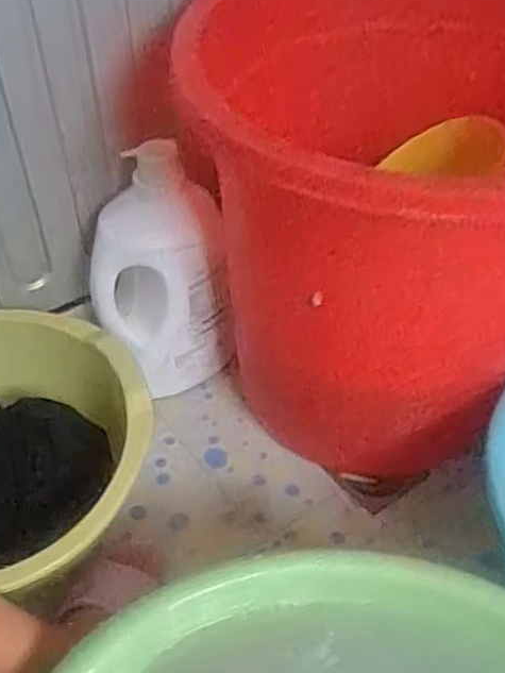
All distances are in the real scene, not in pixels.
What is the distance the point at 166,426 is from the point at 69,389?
0.146 m

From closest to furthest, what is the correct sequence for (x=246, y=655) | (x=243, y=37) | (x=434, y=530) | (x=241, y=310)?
(x=246, y=655)
(x=243, y=37)
(x=434, y=530)
(x=241, y=310)

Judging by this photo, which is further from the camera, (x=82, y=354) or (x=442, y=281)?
(x=442, y=281)

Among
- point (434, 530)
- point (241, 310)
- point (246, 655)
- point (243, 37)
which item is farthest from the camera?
point (241, 310)

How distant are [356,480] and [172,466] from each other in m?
0.241

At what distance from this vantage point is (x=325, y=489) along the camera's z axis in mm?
871

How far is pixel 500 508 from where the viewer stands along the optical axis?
62.1 cm

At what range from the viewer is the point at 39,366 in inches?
33.56

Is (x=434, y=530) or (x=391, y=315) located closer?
(x=434, y=530)

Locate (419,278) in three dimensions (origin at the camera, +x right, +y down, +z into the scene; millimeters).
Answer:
(211, -66, 939)

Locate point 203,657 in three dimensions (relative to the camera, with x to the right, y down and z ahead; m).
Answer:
(-0.041, 0.279, 0.554)

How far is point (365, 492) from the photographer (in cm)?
87.1

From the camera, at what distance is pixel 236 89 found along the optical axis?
30.43 inches

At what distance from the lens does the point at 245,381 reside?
98.6 centimetres

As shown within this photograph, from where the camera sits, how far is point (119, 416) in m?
0.882

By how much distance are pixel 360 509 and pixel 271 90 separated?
0.494m

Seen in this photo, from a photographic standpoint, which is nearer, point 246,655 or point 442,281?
point 246,655

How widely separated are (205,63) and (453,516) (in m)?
0.578

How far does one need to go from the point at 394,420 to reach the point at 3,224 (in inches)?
30.59

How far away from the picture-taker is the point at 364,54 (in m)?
0.813

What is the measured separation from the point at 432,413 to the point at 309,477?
0.734 feet

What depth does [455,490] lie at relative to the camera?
854 mm

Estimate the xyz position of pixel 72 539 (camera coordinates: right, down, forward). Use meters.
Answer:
(-0.176, 0.200, 0.632)
